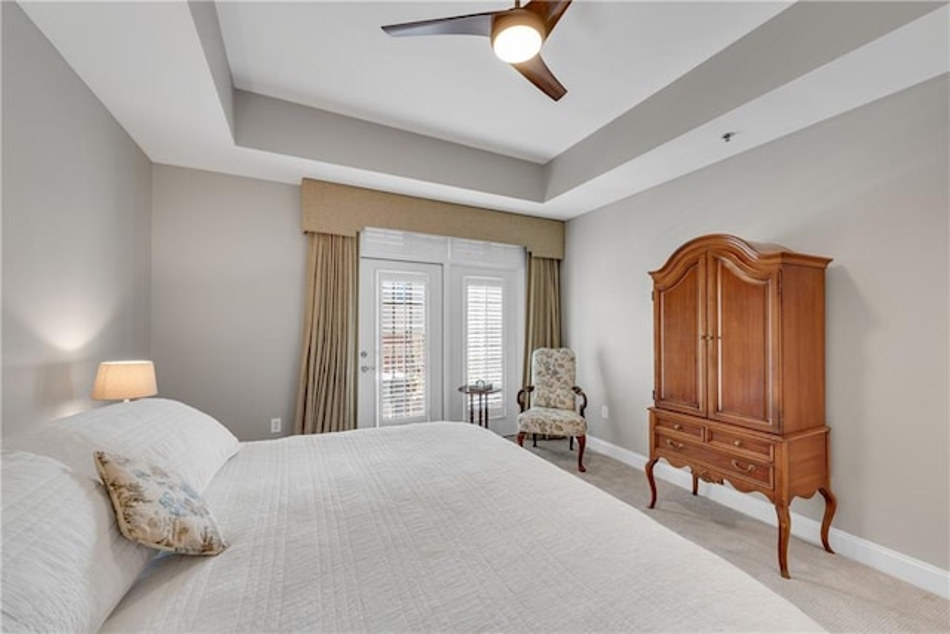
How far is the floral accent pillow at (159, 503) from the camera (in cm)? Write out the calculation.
Edge pixels: (94, 452), (224, 549)
Actual span: about 42.4 cm
Span in pixels = sqrt((224 - 94)^2 + (549 - 452)^2) = 162 px
Focal length: about 400 px
Distance = focal length * actual span / span in pixels = 400 * 42.4 / 162 = 104.7 cm
